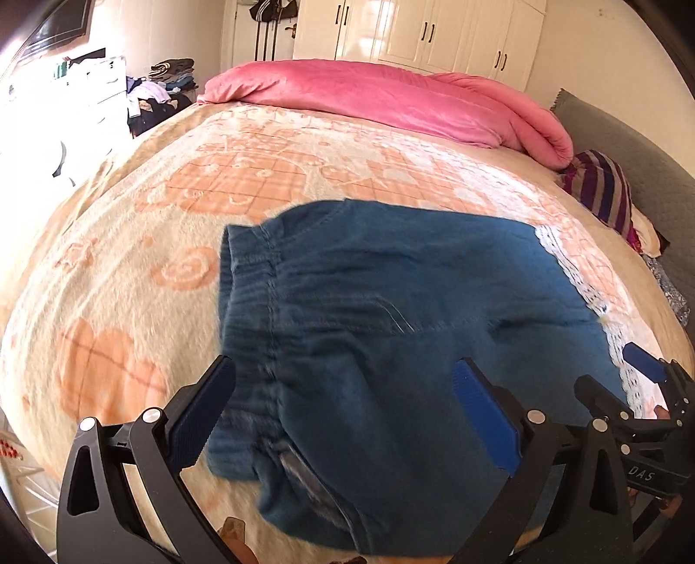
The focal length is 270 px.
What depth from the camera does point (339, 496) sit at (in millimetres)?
106

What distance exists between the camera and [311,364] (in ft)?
0.521

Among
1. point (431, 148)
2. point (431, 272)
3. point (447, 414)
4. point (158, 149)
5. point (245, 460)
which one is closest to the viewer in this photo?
point (245, 460)

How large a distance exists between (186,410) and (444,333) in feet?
0.608

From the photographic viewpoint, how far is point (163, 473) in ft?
0.128

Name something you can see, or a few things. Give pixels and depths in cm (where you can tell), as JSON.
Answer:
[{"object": "pink duvet", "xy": [391, 100], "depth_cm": 64.6}, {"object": "bed", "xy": [130, 242], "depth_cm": 22.5}, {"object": "blue pants", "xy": [391, 303], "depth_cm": 21.0}, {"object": "white lace hems", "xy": [582, 286]}]

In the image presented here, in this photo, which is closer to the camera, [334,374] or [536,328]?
[334,374]

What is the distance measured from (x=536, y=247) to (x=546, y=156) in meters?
1.050

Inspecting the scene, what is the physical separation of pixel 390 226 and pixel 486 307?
0.423 feet

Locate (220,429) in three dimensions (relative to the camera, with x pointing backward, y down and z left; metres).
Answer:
(-0.121, 0.080, 0.069)

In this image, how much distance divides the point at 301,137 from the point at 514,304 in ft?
1.558

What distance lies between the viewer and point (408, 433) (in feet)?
0.486

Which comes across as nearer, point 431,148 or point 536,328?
point 536,328

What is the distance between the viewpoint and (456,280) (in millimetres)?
249

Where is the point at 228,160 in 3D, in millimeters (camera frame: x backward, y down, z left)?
(-365, -202, 188)

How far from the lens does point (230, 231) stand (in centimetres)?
22.3

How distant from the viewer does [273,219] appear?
0.240 meters

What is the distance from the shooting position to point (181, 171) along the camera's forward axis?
33.1cm
